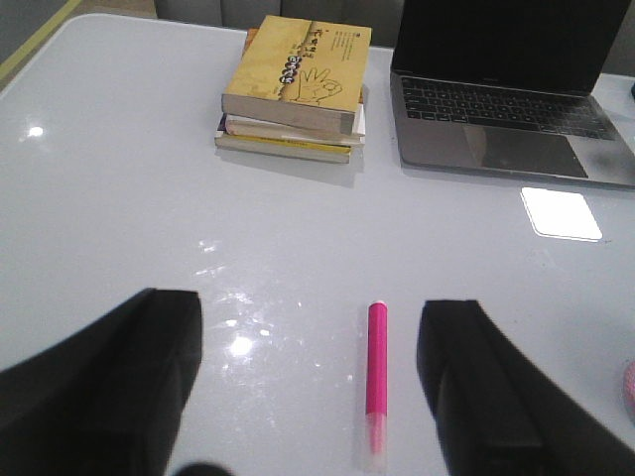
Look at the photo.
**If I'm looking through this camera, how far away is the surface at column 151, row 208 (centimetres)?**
47.9 centimetres

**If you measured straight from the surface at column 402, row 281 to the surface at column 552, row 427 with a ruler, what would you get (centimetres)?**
38.0 centimetres

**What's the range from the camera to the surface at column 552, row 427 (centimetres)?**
7.2 centimetres

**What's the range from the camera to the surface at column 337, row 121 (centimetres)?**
52.5 centimetres

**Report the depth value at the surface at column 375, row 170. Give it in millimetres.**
560 millimetres

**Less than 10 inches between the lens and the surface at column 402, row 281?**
no

